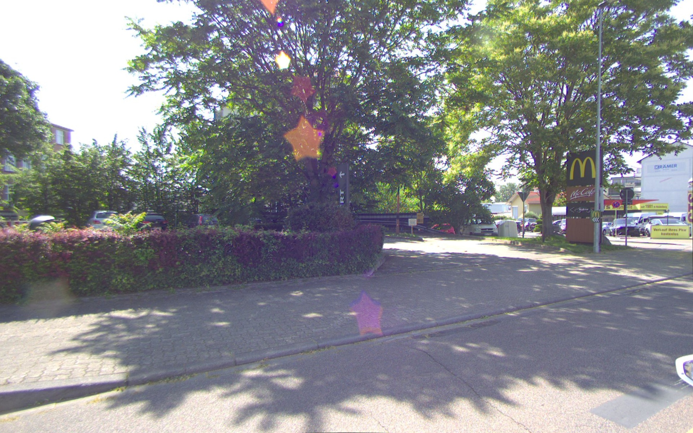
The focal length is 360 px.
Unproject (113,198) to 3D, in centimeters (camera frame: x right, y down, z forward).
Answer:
(-1736, -147, 2612)

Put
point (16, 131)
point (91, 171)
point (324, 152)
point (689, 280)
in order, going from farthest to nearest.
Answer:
point (91, 171) → point (16, 131) → point (324, 152) → point (689, 280)

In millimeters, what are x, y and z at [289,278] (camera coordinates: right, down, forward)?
(-1316, 1245, 7826)

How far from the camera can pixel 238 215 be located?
12.1m

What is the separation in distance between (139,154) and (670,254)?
31.9 m

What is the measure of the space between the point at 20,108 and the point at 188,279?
15.1 metres

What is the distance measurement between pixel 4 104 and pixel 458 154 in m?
23.9

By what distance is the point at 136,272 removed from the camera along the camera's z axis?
6.28m

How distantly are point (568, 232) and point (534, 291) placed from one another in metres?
12.1

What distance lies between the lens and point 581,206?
55.5ft

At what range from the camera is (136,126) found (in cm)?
2613

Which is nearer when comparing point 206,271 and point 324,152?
point 206,271

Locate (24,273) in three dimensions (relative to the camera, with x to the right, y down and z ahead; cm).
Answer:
(-505, 81, 552)

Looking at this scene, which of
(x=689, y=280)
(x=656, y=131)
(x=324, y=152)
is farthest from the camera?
(x=656, y=131)

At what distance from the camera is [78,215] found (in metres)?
27.4

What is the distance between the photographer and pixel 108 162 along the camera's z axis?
2535cm

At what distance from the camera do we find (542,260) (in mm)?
11913

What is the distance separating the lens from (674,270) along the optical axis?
35.9ft

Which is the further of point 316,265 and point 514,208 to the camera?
point 514,208

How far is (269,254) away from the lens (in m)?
7.55

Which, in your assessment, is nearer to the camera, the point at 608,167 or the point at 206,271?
the point at 206,271

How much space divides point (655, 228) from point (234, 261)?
35564 mm

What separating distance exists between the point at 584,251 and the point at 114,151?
102ft
